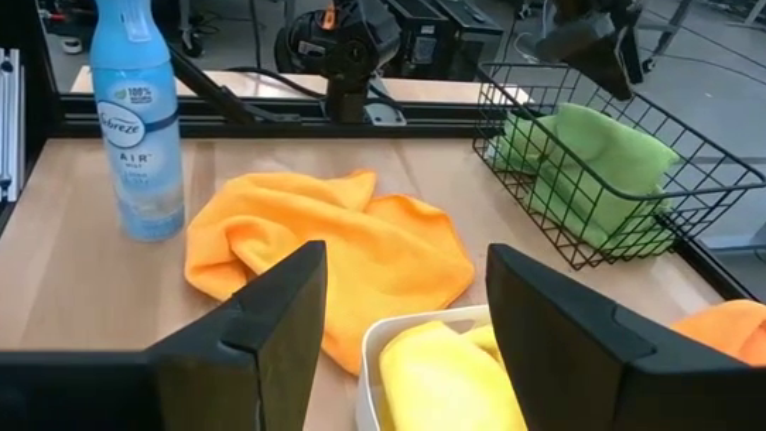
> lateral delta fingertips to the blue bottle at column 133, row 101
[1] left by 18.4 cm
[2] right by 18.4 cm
1
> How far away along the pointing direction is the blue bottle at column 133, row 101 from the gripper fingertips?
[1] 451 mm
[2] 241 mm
2
